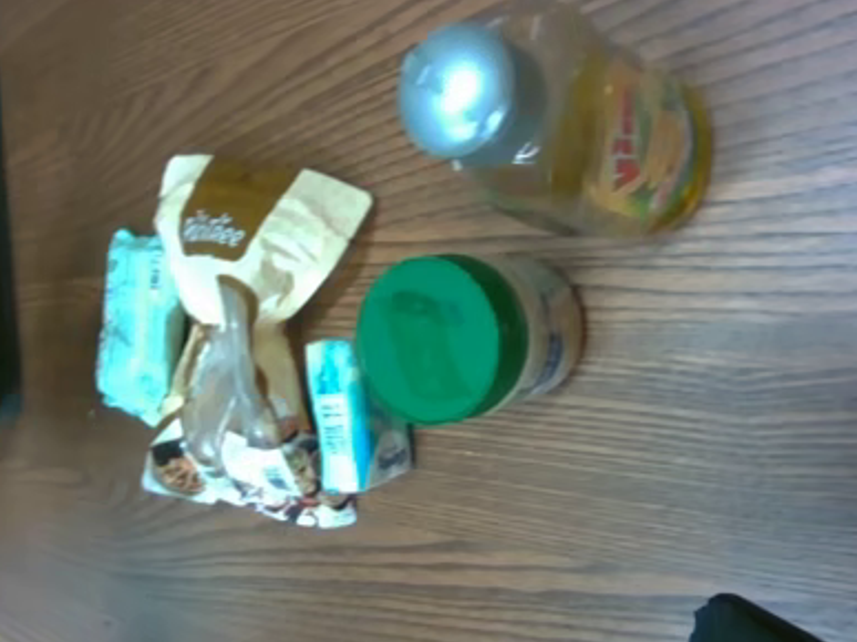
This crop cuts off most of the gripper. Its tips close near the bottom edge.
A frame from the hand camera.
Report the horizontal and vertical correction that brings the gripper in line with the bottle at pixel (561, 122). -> right: 5.4 centimetres and up: 5.1 centimetres
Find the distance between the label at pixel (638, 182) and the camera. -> 22.9 centimetres
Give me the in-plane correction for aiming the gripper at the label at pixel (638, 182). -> right: 9.1 centimetres and up: 2.9 centimetres
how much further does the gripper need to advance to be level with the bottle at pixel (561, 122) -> 12.3 centimetres
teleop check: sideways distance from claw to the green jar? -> right: 4.3 centimetres
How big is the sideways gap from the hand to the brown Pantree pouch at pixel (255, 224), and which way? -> left: 5.1 centimetres
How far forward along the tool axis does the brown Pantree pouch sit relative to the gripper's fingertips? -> 29.9 centimetres
